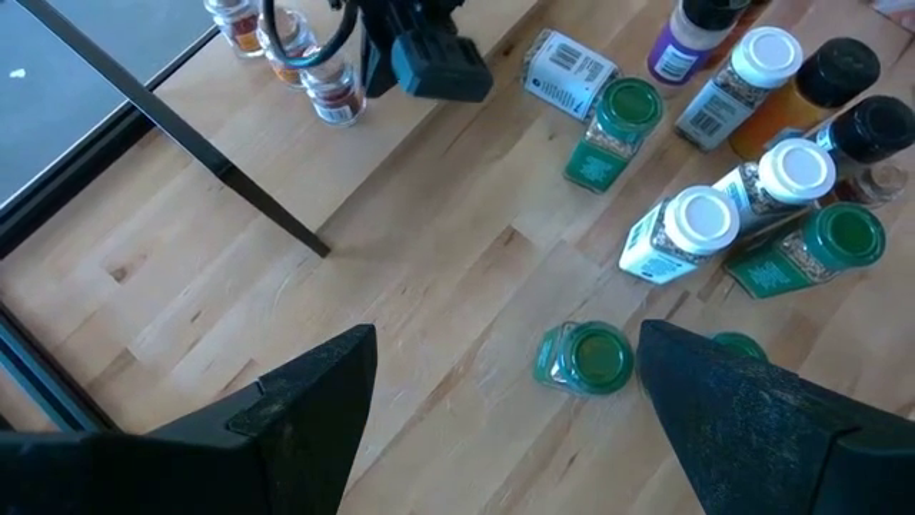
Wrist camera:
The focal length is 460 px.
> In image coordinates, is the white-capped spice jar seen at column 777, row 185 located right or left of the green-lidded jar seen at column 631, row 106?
right
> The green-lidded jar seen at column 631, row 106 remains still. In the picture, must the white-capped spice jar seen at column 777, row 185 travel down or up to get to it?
up
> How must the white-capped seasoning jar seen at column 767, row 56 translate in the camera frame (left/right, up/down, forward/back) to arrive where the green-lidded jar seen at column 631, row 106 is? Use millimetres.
left by 103, then down by 40, then back by 9
